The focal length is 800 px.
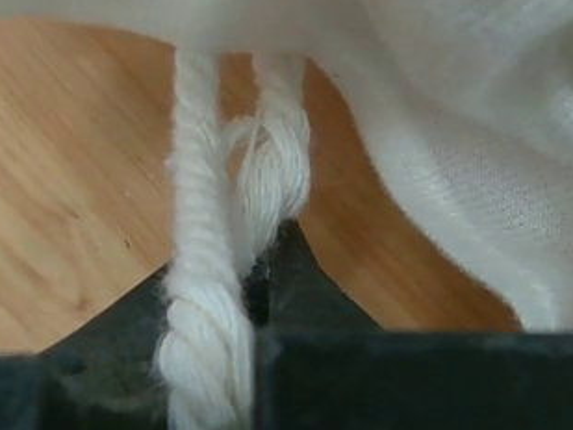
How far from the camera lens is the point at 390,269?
16.3cm

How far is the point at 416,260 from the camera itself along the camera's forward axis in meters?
0.16

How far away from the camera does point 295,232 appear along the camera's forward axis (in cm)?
12.6

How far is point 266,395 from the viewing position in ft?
0.11

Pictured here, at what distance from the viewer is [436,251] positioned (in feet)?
0.54

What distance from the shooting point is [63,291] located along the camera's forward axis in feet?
0.50

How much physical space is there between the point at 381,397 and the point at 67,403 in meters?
0.02

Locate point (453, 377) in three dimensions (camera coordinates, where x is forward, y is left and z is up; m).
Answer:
(0.034, -0.007, -0.007)

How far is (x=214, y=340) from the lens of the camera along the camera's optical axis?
0.285 feet

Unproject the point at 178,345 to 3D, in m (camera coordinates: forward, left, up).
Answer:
(0.083, 0.011, -0.013)

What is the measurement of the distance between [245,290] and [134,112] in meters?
0.06

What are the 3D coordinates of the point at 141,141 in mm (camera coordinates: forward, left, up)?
(163, 30, 15)

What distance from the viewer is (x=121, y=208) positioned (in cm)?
15.9

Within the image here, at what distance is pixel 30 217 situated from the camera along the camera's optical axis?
0.16 metres
